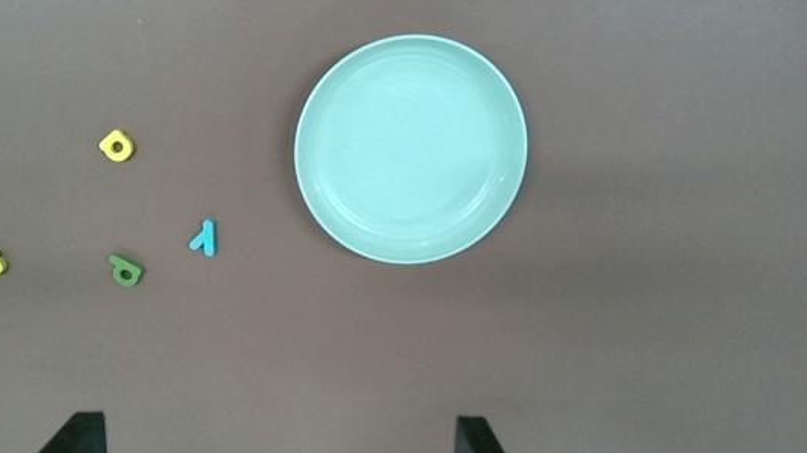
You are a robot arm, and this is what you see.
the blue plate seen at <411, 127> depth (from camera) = 52 cm
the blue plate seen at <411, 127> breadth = 20 cm
